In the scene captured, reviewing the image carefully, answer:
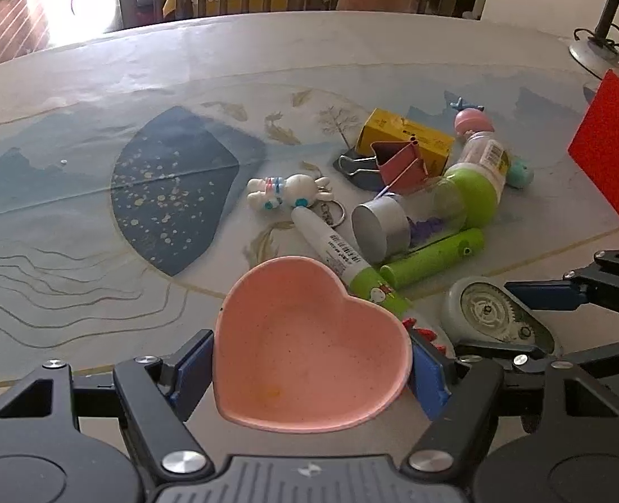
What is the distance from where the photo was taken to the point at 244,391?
0.135 metres

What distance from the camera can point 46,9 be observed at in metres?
2.512

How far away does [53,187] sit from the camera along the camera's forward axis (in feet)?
0.922

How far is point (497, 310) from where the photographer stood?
0.236m

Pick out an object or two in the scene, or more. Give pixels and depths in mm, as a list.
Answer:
- pink heart bowl (302, 328): 151 mm

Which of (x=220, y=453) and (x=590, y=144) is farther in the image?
(x=590, y=144)

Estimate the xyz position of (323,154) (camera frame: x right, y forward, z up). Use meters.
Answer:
(0.011, 0.326, 0.076)

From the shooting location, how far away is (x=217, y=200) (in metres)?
0.285

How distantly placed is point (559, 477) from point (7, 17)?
408.8cm

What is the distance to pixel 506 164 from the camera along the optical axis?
29.0 centimetres

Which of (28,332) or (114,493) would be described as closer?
(114,493)

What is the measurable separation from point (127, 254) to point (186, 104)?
0.172 metres

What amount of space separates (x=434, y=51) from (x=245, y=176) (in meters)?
0.341

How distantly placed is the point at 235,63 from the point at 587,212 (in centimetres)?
37.9

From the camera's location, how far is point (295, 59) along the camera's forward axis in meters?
0.427

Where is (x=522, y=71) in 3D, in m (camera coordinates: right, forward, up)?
(0.295, 0.491, 0.246)

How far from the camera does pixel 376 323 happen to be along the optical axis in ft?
0.468

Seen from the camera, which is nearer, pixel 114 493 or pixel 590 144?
pixel 114 493
